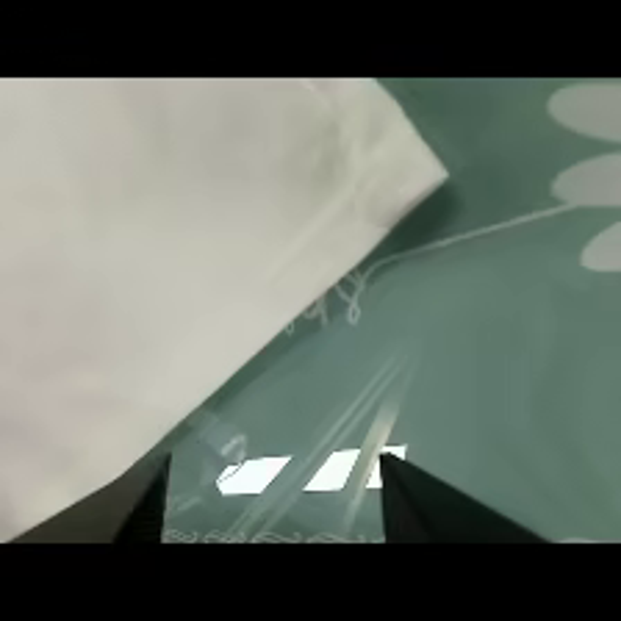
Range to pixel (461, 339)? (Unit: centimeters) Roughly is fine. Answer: 20
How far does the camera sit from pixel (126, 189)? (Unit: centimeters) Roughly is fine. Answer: 25
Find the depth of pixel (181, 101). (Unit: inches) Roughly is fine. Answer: 9
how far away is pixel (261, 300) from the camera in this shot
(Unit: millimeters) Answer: 240
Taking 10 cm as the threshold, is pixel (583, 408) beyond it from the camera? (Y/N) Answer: Y
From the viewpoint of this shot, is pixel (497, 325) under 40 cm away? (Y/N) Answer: Y
